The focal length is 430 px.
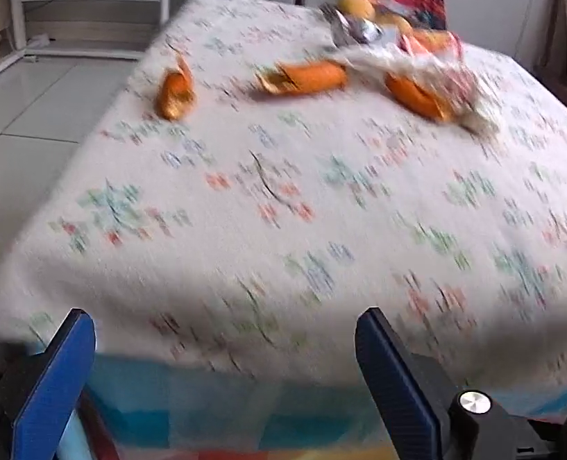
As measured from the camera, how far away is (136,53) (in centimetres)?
136.8

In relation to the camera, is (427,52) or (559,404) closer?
(559,404)

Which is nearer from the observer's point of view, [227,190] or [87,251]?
[87,251]

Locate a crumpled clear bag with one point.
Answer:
[434, 69]

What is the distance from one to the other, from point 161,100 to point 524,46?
1525 mm

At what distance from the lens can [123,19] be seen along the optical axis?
4.612 feet

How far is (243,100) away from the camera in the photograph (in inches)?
11.21

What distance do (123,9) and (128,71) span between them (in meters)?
0.317

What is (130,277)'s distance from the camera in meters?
0.157

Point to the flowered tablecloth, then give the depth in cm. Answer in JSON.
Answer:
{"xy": [364, 198], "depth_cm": 22.1}

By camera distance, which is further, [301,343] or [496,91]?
[496,91]

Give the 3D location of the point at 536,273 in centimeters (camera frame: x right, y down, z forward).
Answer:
(13.5, 2.4, 19.8)

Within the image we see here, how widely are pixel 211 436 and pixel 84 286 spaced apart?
0.460ft

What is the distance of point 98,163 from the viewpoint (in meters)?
0.199

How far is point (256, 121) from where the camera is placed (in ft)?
0.868

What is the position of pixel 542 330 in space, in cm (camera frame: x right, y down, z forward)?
(12.8, 5.0, 17.8)

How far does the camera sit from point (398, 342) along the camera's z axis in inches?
3.81

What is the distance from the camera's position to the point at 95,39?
1442 mm
